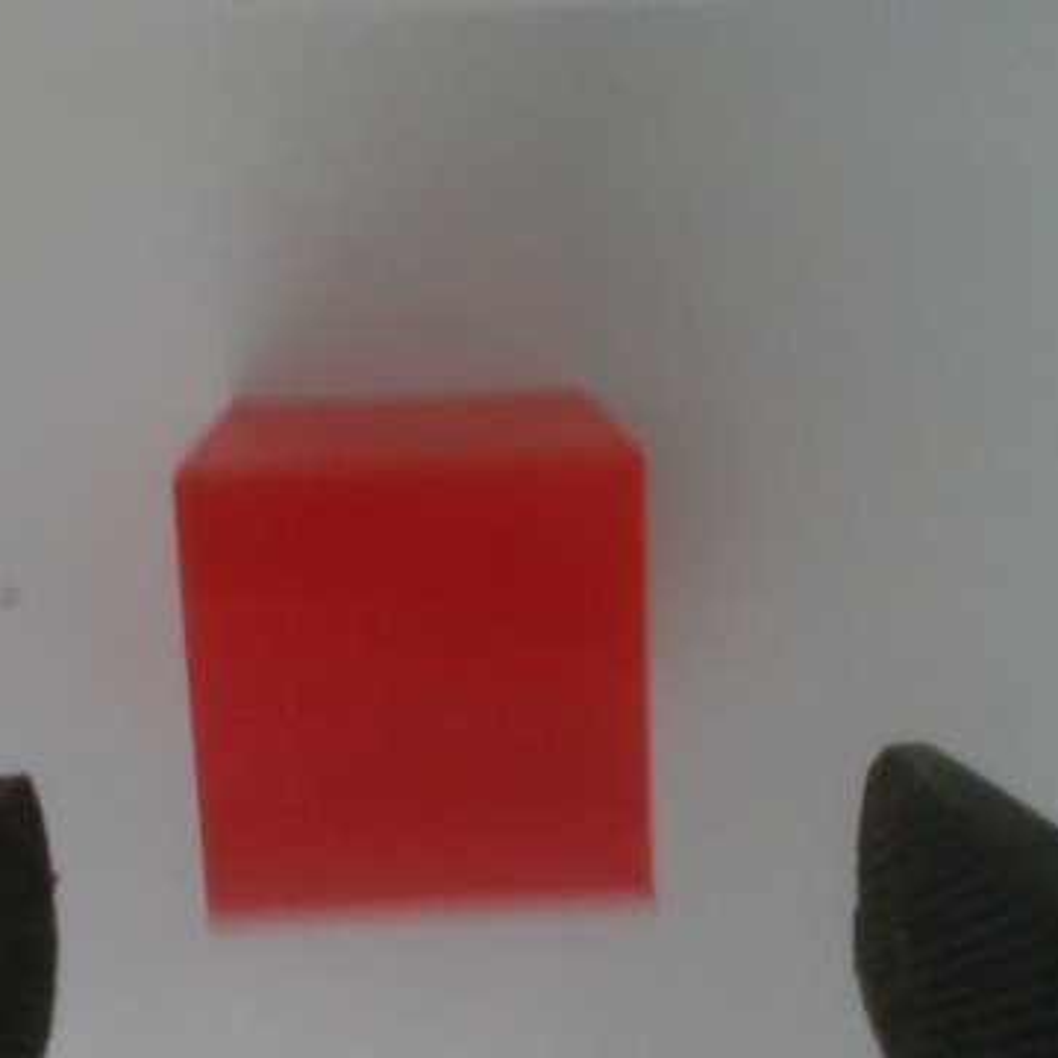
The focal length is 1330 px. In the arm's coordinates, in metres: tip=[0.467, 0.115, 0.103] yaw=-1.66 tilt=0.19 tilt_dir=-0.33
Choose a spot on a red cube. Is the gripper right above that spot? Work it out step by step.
Red cube: at (415, 653)
Where the gripper would land: (448, 779)
Offset right in the image: about -0.003 m
Offset up in the image: about 0.014 m
Image right, in the arm's axes = (cos(yaw), sin(yaw)) = (cos(-1.66), sin(-1.66)) = (-0.089, -0.996)
Image up, in the arm's axes = (-sin(yaw), cos(yaw)) = (0.996, -0.089)
Move = offset right * image right + offset up * image up = -0.003 * (-0.089, -0.996) + 0.014 * (0.996, -0.089) = (0.014, 0.002) m
Target = tip + move = (0.467, 0.115) + (0.014, 0.002) = (0.481, 0.117) m
Length of the move = sqrt(0.014^2 + 0.002^2) = 0.014 m
Lined up (within 0.02 m)? 0.014 < 0.02, so yes
